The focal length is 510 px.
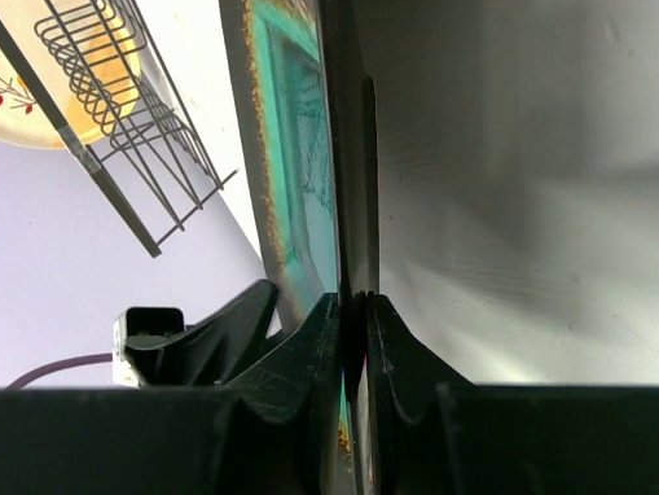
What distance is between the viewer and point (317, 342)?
104 millimetres

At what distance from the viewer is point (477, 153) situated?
0.17m

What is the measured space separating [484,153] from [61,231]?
65.3 centimetres

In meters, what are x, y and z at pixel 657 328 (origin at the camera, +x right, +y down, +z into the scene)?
(0.098, 0.024, 0.147)

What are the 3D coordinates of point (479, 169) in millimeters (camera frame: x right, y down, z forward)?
(53, -28, 178)

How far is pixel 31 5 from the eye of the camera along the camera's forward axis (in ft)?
1.64

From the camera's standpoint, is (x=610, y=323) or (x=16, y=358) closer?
(x=610, y=323)

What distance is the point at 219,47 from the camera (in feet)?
1.14

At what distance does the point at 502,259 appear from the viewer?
19.9 centimetres

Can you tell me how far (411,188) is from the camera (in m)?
0.23

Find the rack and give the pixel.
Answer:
(113,66)

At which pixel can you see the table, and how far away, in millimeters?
(566, 119), 133 millimeters

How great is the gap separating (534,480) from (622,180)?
0.399 feet

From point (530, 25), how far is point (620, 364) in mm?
119

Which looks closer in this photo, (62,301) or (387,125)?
(387,125)

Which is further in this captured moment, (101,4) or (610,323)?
(101,4)

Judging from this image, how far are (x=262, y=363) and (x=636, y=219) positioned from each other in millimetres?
105

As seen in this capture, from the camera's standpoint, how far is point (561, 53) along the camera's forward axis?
0.12 meters

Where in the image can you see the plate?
(293,119)

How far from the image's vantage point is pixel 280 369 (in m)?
0.09
